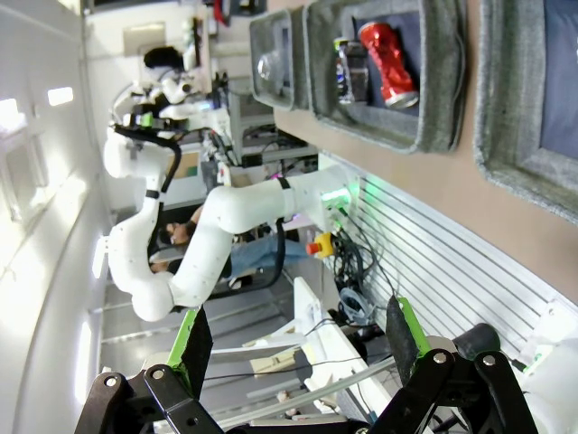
larger camera distance point (x=438, y=165) or point (x=46, y=168) ... point (x=46, y=168)
camera-to-point (x=75, y=387) distance ... 2.29m
Euclidean point (x=48, y=358)–point (x=163, y=56) ... 4.78m
point (x=163, y=56) distance from lens ... 4.78m
straight-line distance point (x=374, y=236) to point (x=46, y=168) ... 3.47m
true distance point (x=438, y=165) to point (x=75, y=387) ... 3.23m
